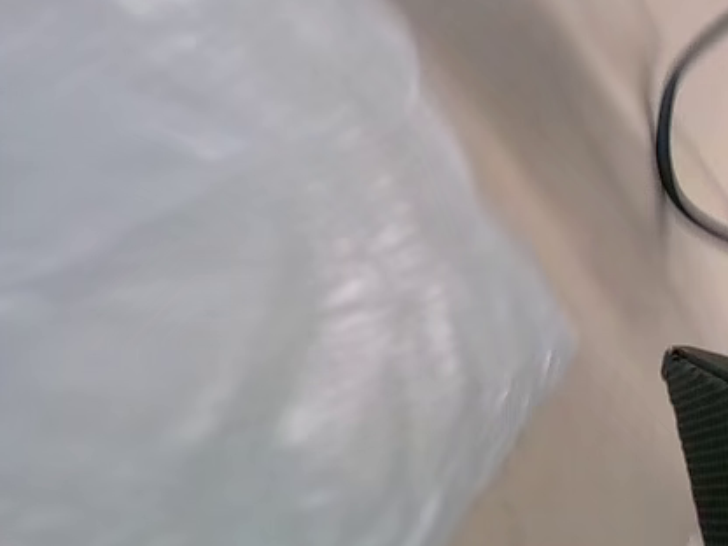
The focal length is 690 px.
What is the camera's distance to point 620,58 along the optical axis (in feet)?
0.924

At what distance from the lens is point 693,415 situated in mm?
89

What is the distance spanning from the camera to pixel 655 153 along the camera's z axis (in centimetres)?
27.5

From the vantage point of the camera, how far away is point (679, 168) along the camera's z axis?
0.908 ft

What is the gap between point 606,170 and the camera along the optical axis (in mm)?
242

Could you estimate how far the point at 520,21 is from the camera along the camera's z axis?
237 millimetres
